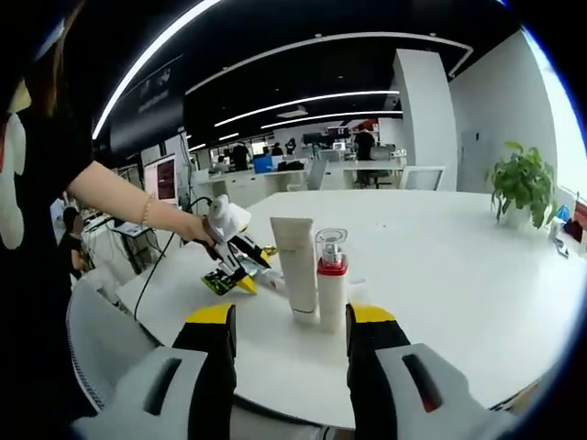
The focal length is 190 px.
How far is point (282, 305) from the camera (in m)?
0.350
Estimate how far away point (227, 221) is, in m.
0.334
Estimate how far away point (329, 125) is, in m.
5.040
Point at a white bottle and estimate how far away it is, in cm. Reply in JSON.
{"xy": [333, 261], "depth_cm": 23.4}
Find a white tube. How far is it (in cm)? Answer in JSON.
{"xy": [292, 233], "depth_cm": 25.2}
